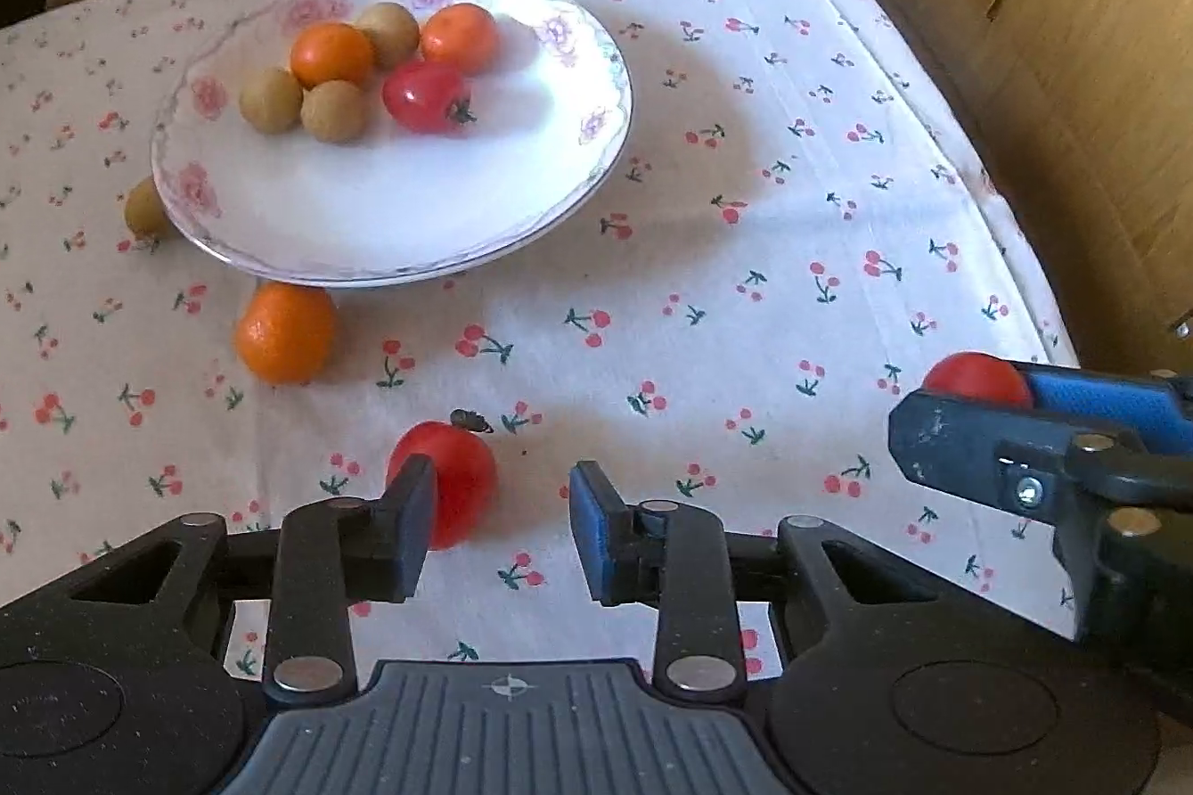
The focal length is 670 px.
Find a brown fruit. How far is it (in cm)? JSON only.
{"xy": [334, 108], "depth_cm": 23.9}
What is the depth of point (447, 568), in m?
0.184
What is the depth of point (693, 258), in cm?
23.7
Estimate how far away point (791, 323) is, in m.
0.224
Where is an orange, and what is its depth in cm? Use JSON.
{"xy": [285, 329], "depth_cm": 19.1}
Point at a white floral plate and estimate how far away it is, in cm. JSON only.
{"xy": [394, 204], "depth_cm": 23.9}
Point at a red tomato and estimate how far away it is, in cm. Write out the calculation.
Pixel: (463, 462)
Edge pixels: (413, 428), (475, 521)
Apparent span = sqrt((475 - 413)**2 + (521 - 428)**2) = 112 px
Physical span ~ 3.0 cm
Depth = focal length * physical span / apparent span = 670 * 3.0 / 112 = 17.9 cm
